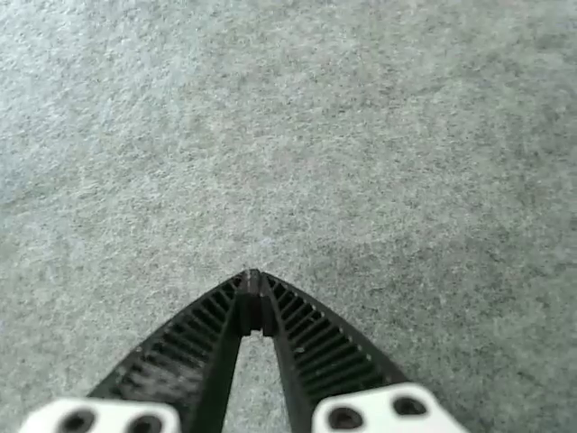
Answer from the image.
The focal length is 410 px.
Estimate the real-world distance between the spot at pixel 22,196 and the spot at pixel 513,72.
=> About 0.240 m.
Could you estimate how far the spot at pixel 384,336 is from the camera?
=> About 0.149 m.
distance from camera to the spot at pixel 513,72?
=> About 0.170 m.
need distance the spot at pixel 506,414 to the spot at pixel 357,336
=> About 0.075 m.
